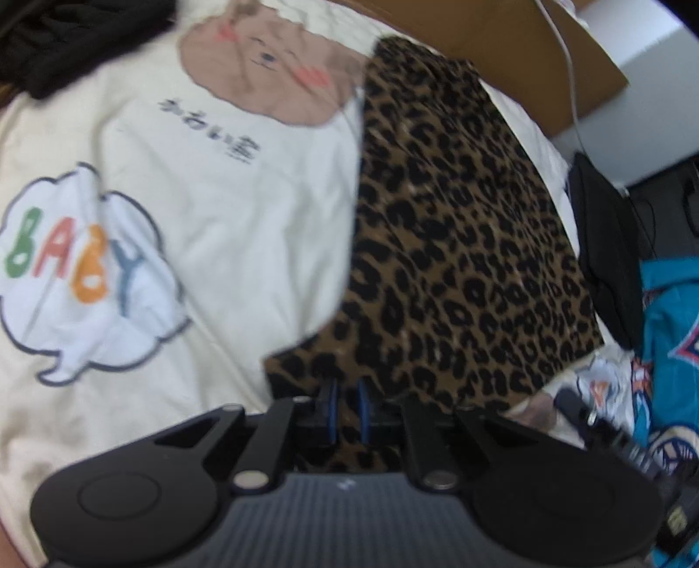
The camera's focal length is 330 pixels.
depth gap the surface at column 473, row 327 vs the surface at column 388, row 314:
5.2 centimetres.
